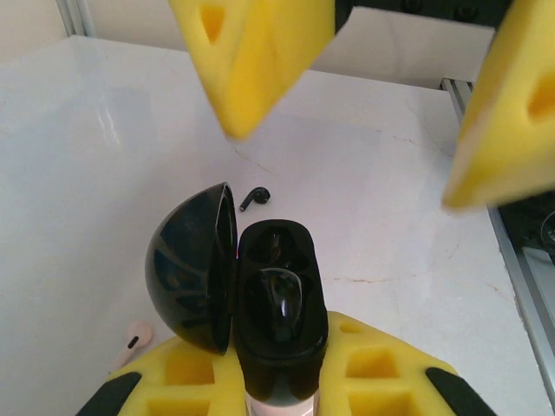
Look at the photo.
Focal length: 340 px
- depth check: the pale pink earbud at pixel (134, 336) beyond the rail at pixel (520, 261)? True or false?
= false
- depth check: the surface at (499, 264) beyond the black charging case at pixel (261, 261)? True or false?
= true
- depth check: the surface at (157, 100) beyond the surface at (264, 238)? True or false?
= true
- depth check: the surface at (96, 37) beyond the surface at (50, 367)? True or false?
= true
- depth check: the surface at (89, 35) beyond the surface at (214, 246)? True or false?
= true
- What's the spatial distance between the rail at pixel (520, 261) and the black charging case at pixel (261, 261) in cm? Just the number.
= 30.0
